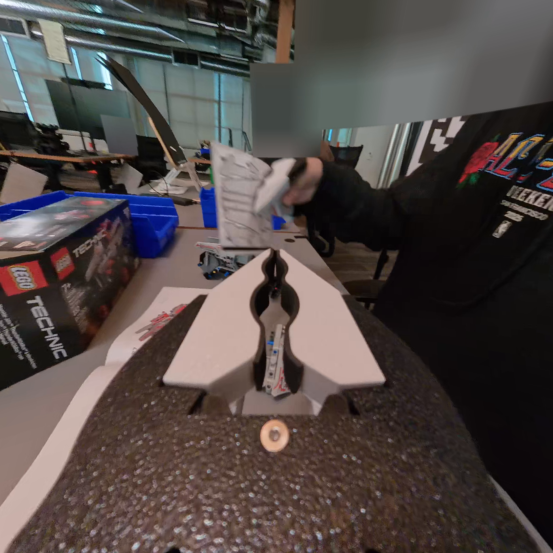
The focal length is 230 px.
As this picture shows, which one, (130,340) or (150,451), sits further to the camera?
(130,340)

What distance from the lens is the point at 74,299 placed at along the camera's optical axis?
0.918ft

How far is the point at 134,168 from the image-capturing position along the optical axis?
366.8 cm

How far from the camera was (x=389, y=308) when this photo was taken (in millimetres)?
381

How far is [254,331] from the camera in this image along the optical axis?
0.264ft

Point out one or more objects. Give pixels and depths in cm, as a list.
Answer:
- black set box (60, 269): 25.5 cm
- sheet (239, 197): 24.7 cm
- partly built model (221, 260): 47.8 cm

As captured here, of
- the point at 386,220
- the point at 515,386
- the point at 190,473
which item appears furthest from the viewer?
the point at 386,220

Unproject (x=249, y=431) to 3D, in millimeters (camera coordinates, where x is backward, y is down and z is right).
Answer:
(-51, 34, -6)

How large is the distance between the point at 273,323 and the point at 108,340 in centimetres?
23.6

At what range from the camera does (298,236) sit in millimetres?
793

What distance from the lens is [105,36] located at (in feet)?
15.291

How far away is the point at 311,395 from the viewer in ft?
0.238

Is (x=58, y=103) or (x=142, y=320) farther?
(x=58, y=103)

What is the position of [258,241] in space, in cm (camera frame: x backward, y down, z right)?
(-26.4, -4.0, -2.0)

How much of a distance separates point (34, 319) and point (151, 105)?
130.4 cm

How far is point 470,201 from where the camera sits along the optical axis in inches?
10.54

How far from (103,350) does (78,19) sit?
264.03 inches

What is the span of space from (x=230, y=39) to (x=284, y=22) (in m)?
2.266
